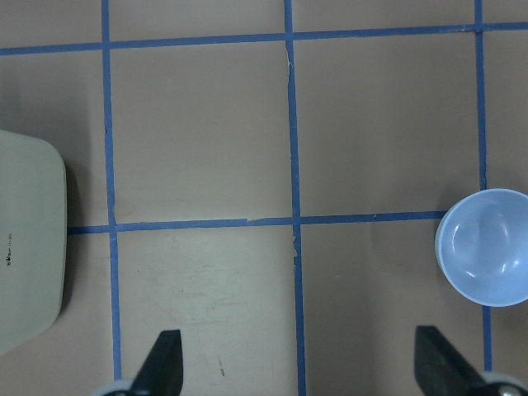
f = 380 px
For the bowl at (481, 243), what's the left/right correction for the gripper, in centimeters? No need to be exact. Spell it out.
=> right by twenty-six centimetres
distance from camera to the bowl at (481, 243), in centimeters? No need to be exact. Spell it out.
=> forty-nine centimetres
